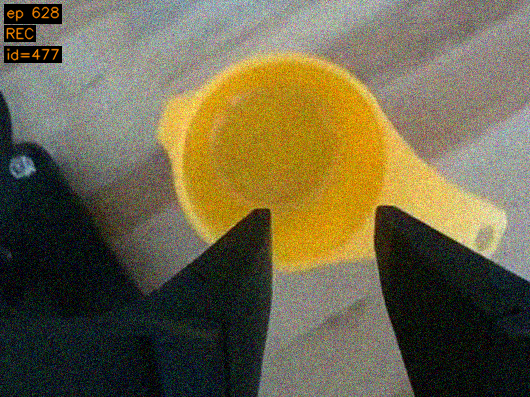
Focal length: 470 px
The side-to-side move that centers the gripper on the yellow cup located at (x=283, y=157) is 9 mm to the left.
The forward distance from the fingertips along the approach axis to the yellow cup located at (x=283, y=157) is 102 mm.
